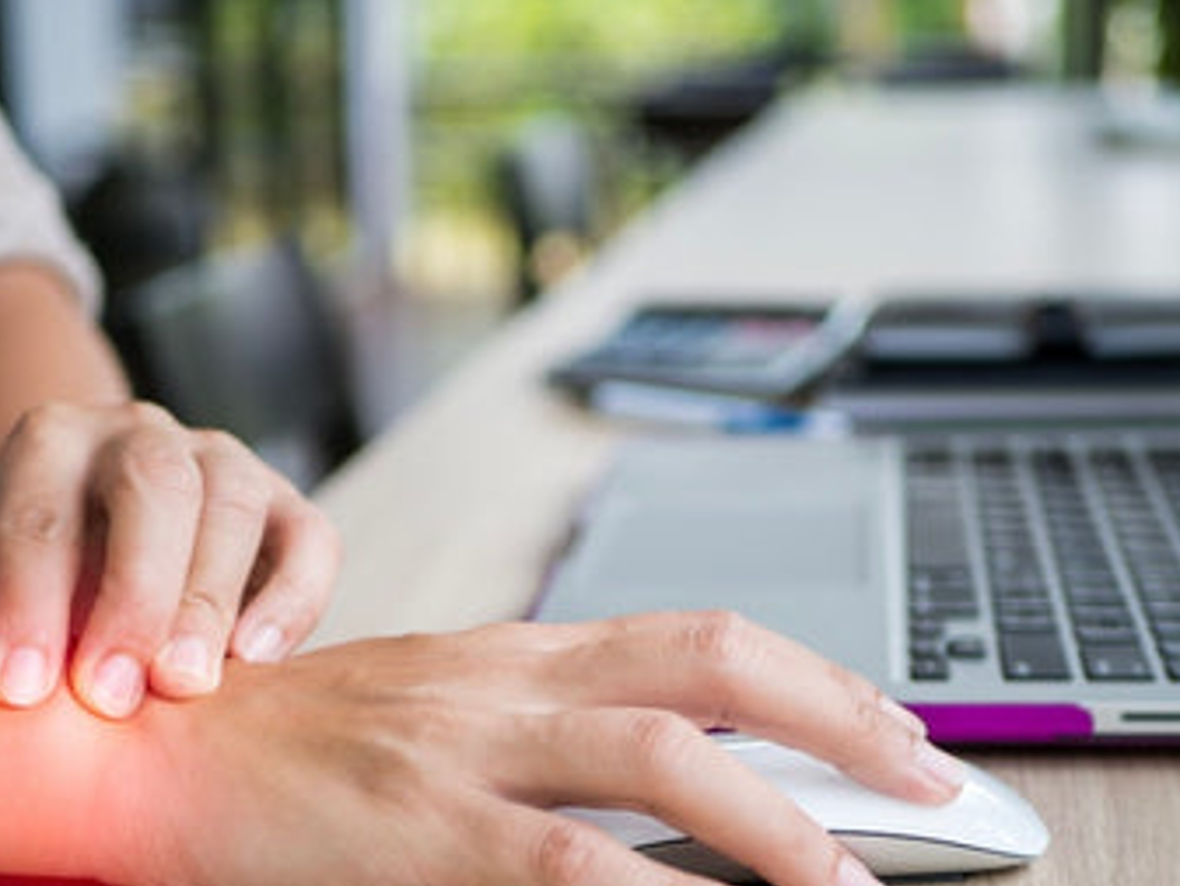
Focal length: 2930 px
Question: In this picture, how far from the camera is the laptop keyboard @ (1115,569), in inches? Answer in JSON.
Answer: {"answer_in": 30.1}

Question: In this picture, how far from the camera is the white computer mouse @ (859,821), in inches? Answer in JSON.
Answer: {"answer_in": 24.6}

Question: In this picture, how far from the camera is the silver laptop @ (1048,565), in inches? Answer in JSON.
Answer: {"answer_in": 30.3}

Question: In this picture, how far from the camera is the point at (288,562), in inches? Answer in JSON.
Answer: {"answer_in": 27.5}

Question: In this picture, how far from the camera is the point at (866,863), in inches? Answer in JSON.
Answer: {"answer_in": 24.7}

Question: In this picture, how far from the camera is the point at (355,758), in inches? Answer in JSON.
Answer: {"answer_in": 24.7}

